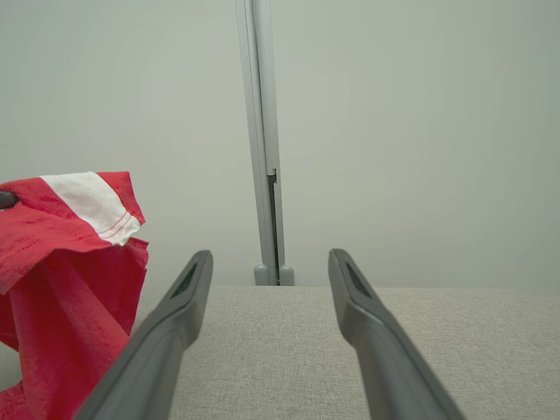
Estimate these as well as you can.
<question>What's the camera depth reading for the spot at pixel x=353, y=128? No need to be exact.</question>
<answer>Its depth is about 0.67 m.</answer>
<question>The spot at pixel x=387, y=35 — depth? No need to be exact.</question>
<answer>That's 0.60 m.</answer>
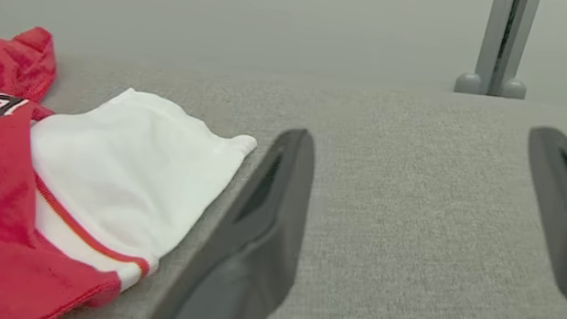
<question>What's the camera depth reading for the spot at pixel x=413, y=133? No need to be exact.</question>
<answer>Its depth is about 0.38 m.</answer>
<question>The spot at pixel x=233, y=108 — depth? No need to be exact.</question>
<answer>That's 0.40 m.</answer>
